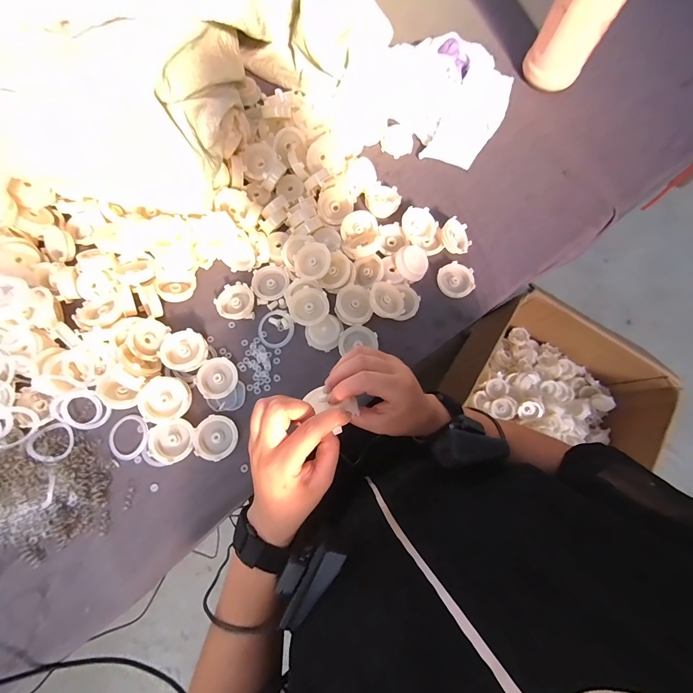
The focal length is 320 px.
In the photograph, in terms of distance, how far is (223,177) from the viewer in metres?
0.475

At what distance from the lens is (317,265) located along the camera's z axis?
454 mm

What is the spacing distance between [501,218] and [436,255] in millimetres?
126

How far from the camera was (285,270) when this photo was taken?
0.470m

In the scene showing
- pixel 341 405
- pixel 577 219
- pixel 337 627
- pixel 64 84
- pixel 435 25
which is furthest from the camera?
pixel 435 25

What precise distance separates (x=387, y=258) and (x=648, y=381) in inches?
32.51

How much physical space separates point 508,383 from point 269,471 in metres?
0.780

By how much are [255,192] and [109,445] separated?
415 millimetres

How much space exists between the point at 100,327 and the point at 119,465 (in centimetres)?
17.8

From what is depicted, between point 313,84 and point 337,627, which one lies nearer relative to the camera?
point 337,627

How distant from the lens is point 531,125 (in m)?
0.550

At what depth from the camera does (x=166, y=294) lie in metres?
0.447

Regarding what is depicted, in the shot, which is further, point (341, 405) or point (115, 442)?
point (115, 442)

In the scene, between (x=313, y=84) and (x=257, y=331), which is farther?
(x=313, y=84)

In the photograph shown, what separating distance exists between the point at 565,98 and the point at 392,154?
0.326 m

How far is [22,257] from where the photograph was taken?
444 millimetres

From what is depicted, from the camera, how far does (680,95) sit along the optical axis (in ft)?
2.096

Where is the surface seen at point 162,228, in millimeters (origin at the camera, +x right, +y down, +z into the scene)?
(-257, -165, 447)

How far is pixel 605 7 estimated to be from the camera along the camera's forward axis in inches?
18.43

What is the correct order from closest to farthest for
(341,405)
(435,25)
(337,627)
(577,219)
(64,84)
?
(341,405)
(337,627)
(64,84)
(577,219)
(435,25)

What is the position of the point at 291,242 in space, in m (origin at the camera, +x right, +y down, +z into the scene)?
(-0.081, -0.151, 0.463)

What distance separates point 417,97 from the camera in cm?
54.7

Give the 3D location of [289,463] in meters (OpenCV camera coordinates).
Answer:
(-0.042, 0.086, 0.236)
